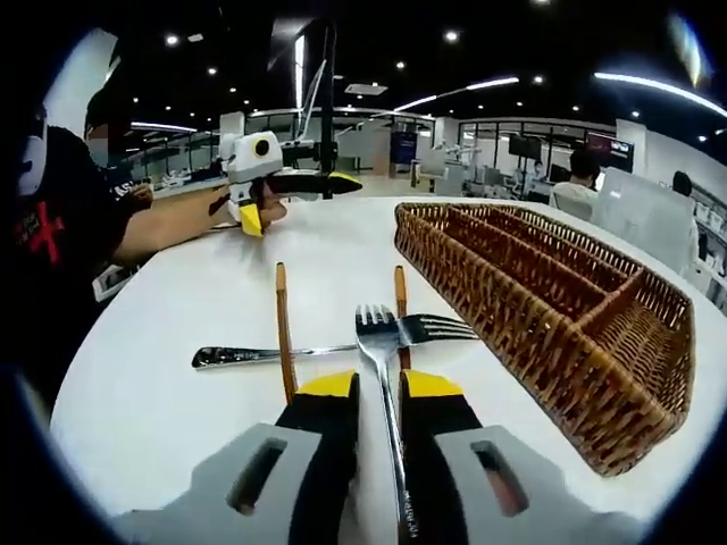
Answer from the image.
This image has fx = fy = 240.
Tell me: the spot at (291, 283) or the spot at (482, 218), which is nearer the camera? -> The spot at (291, 283)
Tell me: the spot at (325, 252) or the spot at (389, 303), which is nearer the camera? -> The spot at (389, 303)
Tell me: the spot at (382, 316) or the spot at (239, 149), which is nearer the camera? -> The spot at (382, 316)
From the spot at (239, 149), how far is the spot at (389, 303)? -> 0.266 m
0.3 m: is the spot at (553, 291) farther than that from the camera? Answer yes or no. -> No
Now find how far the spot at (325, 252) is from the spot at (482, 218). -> 0.245 m
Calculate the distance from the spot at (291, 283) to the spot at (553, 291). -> 0.247 m
